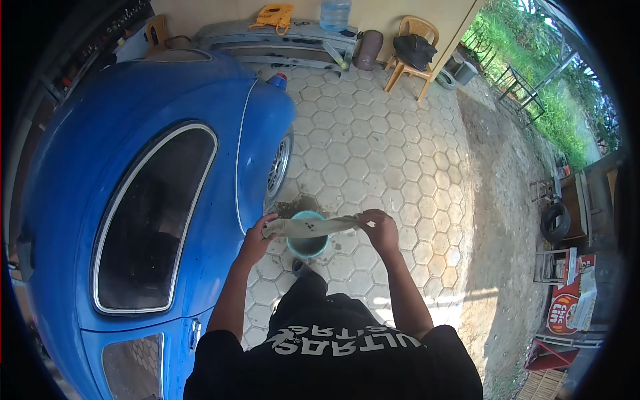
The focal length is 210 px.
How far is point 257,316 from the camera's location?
134.2cm

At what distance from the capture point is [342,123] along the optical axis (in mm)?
1717

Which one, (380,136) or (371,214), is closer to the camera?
(371,214)

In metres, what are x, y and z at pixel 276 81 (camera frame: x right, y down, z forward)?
(-0.263, -0.799, 1.090)

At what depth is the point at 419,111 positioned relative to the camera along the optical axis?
6.040 ft

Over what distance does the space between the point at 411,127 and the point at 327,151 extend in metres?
0.92

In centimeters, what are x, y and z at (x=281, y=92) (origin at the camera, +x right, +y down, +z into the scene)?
(-22.1, -68.8, 106.9)

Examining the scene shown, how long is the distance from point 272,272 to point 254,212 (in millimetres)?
635

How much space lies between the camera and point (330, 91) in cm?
178.2

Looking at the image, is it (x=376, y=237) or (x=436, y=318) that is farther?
(x=436, y=318)

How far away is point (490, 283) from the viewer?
1568mm

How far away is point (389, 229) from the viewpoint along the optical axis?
49.0 centimetres

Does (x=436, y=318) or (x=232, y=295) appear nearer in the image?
(x=232, y=295)

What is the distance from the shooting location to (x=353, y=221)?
0.57m

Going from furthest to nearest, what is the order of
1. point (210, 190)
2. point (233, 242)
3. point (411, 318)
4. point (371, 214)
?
point (233, 242) → point (210, 190) → point (371, 214) → point (411, 318)

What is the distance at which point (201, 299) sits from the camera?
0.67m

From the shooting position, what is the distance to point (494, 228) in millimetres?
1721

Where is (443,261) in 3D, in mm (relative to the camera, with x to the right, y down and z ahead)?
(1133, 481, 1553)

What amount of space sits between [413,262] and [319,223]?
1.33 meters

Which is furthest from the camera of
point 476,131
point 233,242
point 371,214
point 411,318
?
point 476,131

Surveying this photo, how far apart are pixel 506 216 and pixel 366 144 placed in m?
2.00

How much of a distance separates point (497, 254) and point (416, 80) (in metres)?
2.28

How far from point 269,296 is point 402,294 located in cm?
121.6
